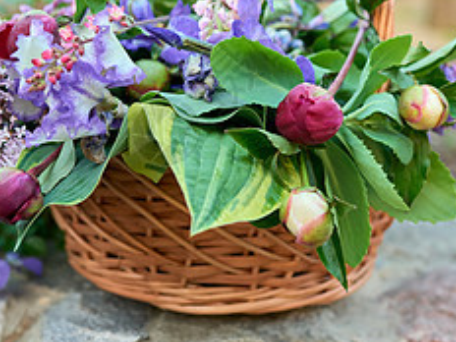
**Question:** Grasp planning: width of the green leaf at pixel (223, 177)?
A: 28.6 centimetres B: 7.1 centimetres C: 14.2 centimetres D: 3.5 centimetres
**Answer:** B

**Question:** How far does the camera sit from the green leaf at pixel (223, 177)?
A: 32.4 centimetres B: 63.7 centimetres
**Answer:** B

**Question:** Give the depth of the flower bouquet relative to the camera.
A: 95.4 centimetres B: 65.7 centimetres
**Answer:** B

